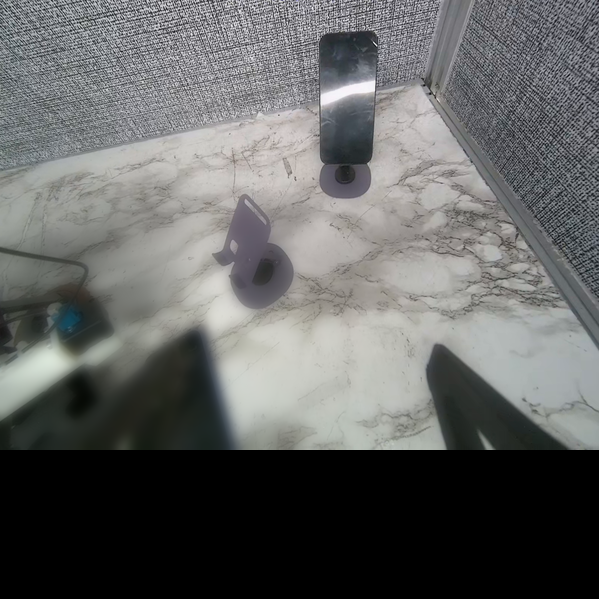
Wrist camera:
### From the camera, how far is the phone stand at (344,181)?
Around 0.405 meters.

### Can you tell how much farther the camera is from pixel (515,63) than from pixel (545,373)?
Pixel (515,63) is farther by 0.111 meters.

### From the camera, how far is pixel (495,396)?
0.066 meters or so.

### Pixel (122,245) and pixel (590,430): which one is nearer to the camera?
Closer: pixel (590,430)

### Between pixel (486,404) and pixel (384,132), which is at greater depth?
It's pixel (384,132).

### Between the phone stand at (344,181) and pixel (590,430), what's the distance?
I'd say 0.357 meters.

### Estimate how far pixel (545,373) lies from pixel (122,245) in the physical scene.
Estimated: 0.569 meters.

